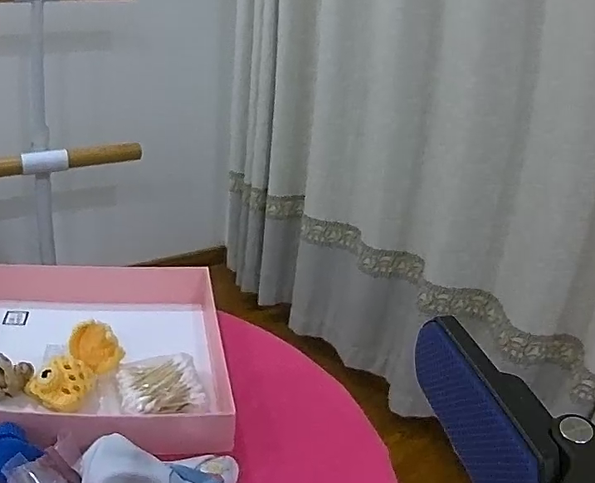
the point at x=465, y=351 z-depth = 0.101 m
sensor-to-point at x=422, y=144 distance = 1.199 m
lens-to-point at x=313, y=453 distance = 0.390 m
